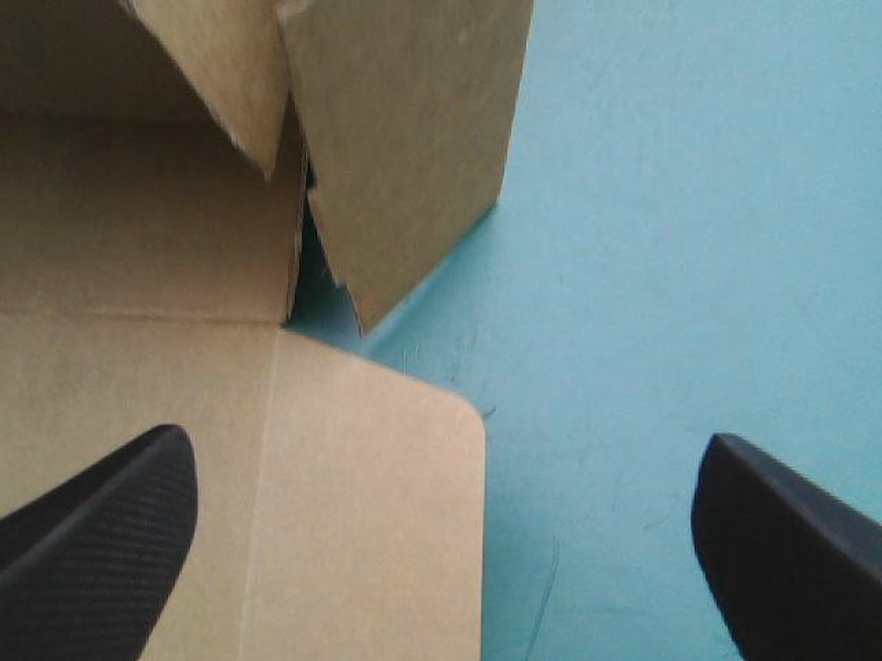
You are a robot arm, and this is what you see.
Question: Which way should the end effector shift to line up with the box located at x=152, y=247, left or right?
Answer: left

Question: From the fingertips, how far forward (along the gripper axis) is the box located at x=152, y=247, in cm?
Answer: 20.7

